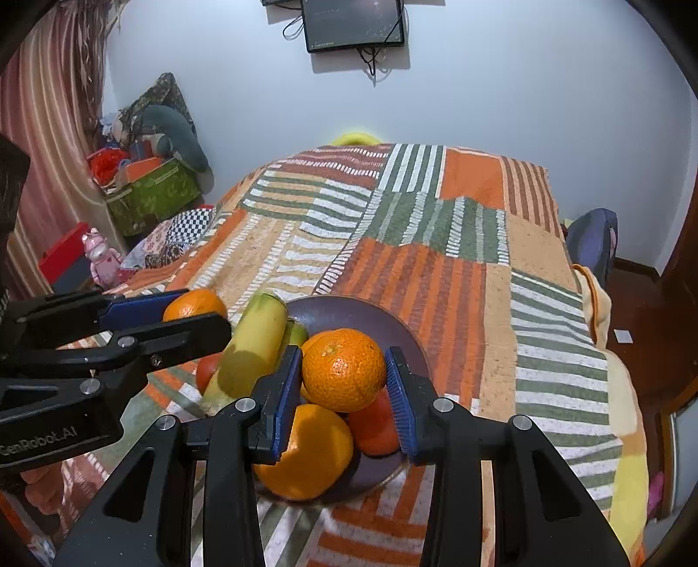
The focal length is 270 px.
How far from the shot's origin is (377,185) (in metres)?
0.421

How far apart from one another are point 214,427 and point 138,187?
1462 mm

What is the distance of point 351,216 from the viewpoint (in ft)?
1.282

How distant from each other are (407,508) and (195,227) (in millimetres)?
882

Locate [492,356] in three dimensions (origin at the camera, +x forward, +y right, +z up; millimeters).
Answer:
(212, 137, -61)

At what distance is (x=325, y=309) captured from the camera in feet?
0.856

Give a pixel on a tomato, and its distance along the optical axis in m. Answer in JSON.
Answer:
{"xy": [374, 425], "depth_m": 0.151}

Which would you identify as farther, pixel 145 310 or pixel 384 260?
pixel 384 260

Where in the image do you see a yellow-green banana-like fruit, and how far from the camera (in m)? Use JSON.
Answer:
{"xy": [251, 353], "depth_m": 0.174}

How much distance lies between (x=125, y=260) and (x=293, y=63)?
107.8cm

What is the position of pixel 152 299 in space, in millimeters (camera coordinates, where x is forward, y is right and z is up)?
(116, -98, -5)

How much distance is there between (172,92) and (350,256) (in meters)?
1.552

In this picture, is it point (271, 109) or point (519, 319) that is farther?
point (271, 109)

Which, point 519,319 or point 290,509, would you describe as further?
point 519,319

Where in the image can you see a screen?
(353, 22)

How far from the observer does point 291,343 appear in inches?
8.55

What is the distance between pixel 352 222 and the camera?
0.383 metres

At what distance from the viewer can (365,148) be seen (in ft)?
1.582

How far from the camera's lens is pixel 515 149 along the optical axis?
2.919 ft

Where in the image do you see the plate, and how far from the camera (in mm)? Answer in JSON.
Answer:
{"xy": [349, 312], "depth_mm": 254}

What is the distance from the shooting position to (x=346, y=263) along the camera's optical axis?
321mm
